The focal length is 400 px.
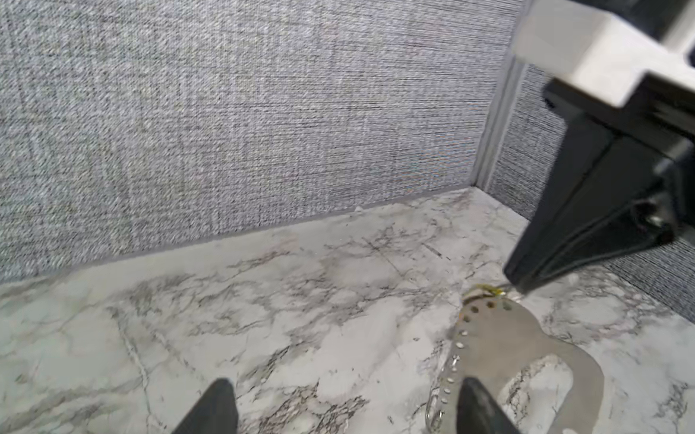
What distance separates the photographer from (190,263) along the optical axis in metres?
0.574

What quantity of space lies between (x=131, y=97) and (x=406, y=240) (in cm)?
47.8

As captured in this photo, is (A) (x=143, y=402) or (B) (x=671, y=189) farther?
(A) (x=143, y=402)

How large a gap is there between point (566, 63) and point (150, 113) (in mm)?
537

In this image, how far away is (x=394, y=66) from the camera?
722 millimetres

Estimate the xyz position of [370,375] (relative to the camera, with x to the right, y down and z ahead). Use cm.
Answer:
(2.6, 16.6, 47.4)

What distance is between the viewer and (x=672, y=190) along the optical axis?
0.538 feet

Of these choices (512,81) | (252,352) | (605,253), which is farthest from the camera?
(512,81)

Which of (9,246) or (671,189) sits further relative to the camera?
(9,246)

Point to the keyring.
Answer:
(521,350)

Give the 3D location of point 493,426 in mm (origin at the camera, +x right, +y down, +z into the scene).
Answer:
(28, 37, 80)

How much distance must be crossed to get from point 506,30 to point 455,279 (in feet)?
1.751

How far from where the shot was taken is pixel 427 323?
558 mm

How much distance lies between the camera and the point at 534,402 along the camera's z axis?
0.483 meters

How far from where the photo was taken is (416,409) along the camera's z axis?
0.451 metres

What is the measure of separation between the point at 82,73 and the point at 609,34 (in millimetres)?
542

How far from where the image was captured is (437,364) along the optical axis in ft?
1.658

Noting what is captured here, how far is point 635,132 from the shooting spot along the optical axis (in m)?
0.166
